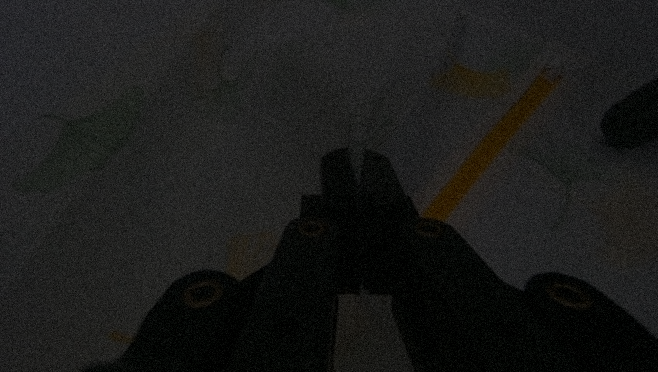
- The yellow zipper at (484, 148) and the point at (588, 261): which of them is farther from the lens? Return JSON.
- {"estimate": "yellow zipper at (484, 148)"}
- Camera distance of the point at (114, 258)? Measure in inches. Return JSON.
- {"estimate_in": 5.8}
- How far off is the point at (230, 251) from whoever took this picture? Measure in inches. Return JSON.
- {"estimate_in": 5.8}
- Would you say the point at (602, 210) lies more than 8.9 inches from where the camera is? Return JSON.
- {"estimate": false}
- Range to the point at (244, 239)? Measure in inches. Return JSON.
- {"estimate_in": 5.9}
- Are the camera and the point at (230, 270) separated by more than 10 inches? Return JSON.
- {"estimate": false}
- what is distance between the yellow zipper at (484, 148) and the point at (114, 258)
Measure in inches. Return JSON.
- {"estimate_in": 7.4}
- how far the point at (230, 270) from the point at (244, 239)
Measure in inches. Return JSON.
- {"estimate_in": 0.6}
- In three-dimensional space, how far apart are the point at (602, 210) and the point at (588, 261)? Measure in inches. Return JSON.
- {"estimate_in": 1.2}
